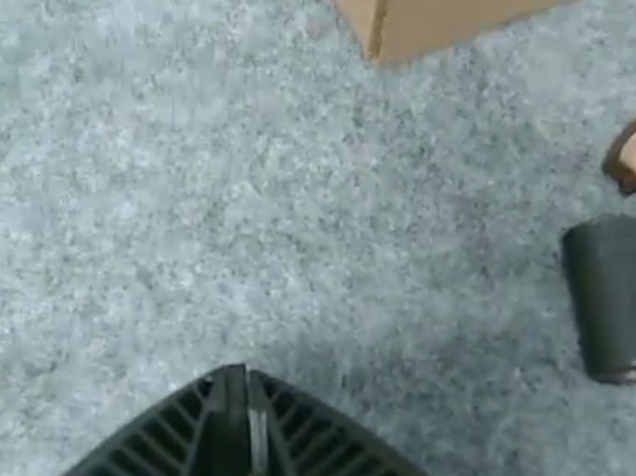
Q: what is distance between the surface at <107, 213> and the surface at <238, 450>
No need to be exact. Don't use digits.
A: Nine centimetres.
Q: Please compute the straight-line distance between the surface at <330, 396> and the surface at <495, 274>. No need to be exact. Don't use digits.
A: Five centimetres.
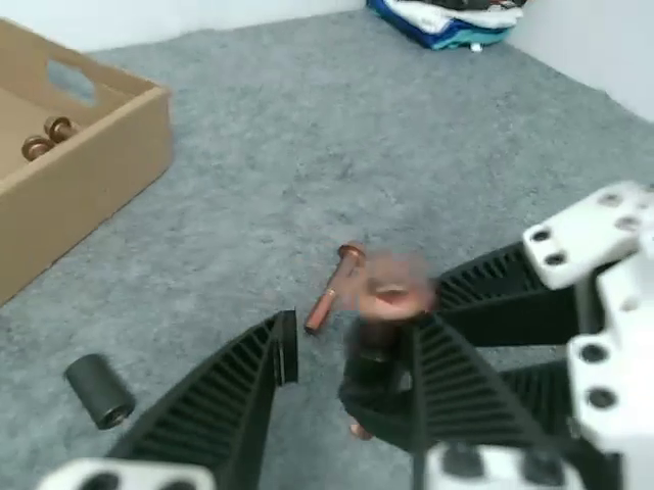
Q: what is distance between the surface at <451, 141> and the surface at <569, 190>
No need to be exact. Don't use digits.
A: Twelve centimetres.
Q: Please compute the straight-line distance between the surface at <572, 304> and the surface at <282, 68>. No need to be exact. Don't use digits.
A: Forty-four centimetres.
